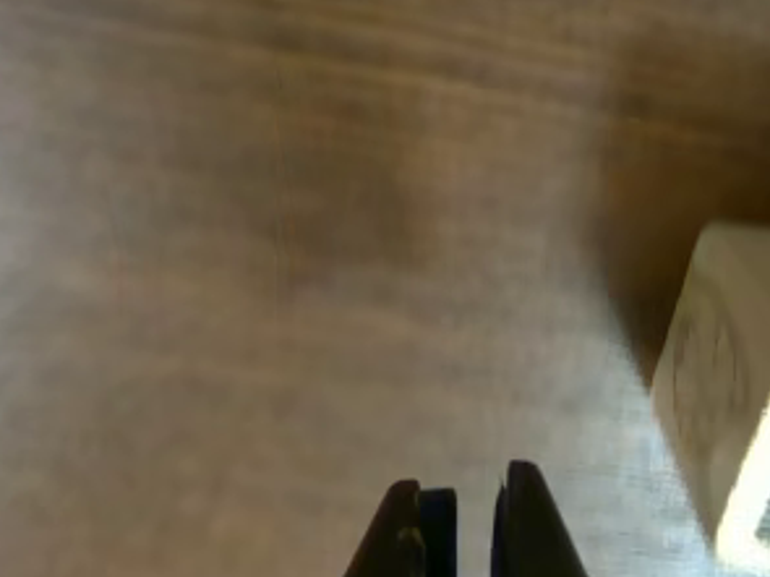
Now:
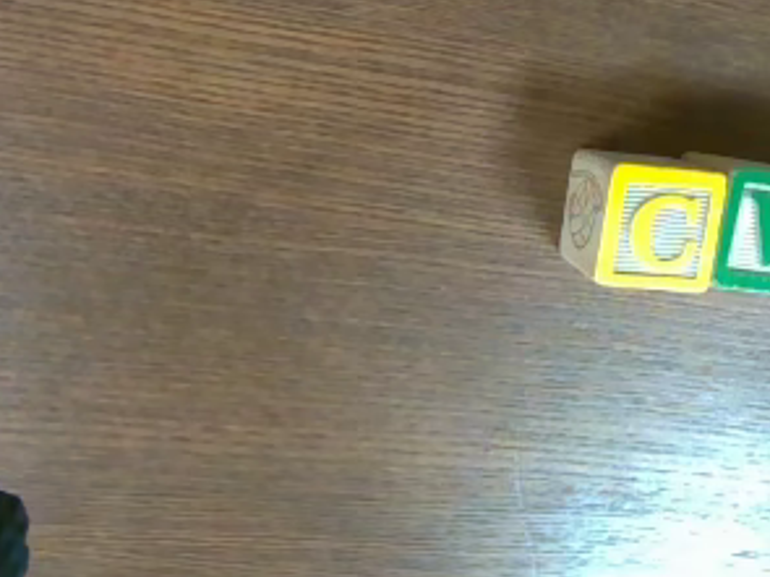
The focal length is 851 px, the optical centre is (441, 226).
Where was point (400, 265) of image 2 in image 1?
[345, 401]
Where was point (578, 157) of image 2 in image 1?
[705, 246]
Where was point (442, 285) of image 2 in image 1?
[422, 437]
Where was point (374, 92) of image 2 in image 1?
[285, 93]
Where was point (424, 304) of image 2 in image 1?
[389, 463]
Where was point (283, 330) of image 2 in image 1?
[141, 488]
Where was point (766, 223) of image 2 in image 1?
out of view
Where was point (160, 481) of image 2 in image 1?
out of view
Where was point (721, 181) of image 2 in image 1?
out of view
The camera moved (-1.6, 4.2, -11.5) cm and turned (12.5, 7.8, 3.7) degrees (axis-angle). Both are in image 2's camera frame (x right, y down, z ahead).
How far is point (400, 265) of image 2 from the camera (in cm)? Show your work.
In image 1: (345, 401)
Lens distortion: small
Without the rotation = (345, 401) rotated by (-12.5, -7.8, -3.7) degrees = (232, 625)
Parallax in y = 625 - 265 = 360 px
Pixels from centre = 625 - 226 = 399 px
Depth = (focal length * move down - pixels from centre * move ahead) / parallax = (851 * 4.2 - 399 * (-11.5)) / 360 = (3574.2 - (-4588.5)) / 360 = 8162.7 / 360 = 22.7 cm
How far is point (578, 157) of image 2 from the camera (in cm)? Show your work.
In image 1: (705, 246)
Lens distortion: small
Without the rotation = (705, 246) rotated by (-12.5, -7.8, -3.7) degrees = (594, 419)
Parallax in y = 419 - 157 = 262 px
Pixels from centre = 419 - 226 = 193 px
Depth = (focal length * move down - pixels from centre * move ahead) / parallax = (851 * 4.2 - 193 * (-11.5)) / 262 = (3574.2 - (-2219.5)) / 262 = 5793.7 / 262 = 22.1 cm
